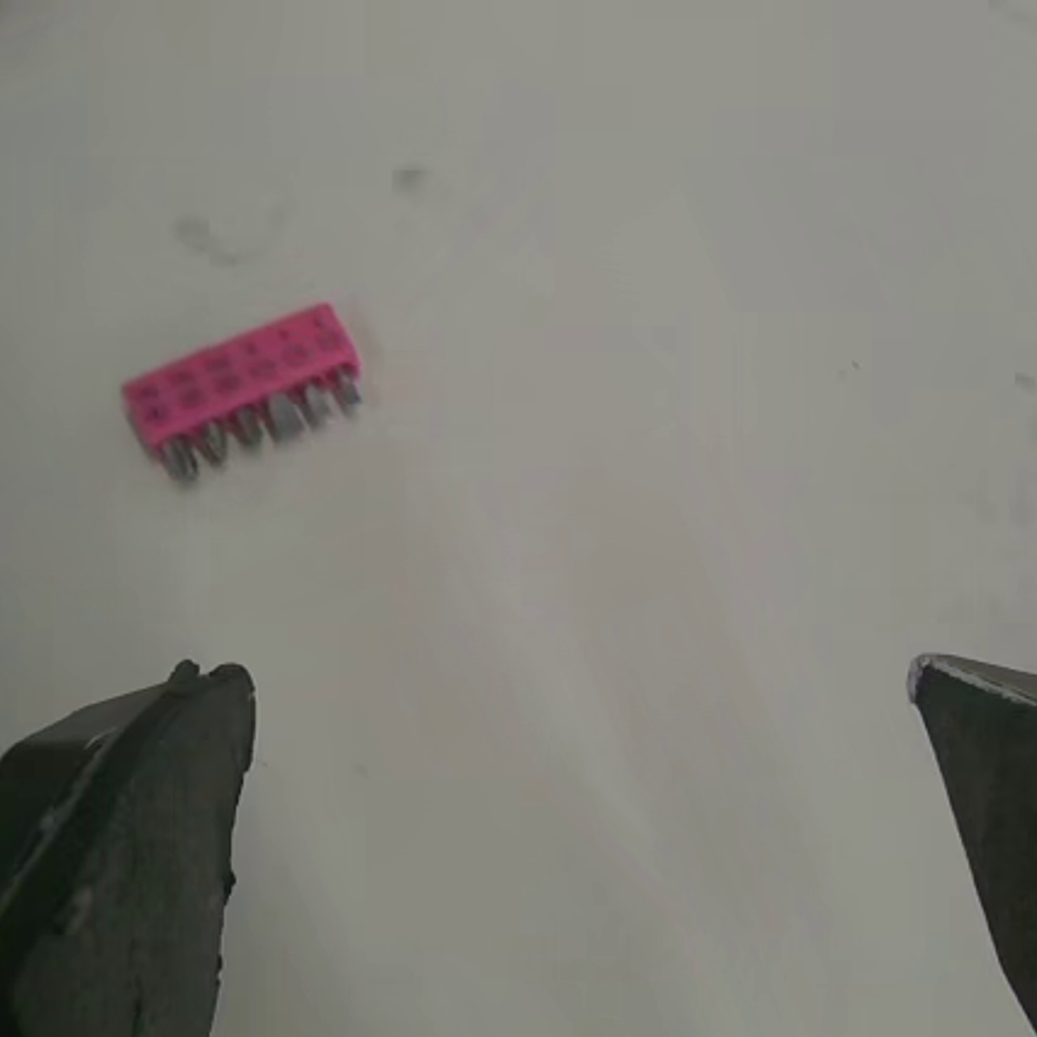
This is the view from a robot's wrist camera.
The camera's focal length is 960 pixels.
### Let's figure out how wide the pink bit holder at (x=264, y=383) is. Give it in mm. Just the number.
22

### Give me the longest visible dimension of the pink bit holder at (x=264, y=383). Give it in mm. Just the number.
48

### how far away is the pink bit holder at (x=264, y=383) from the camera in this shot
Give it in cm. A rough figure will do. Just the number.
20

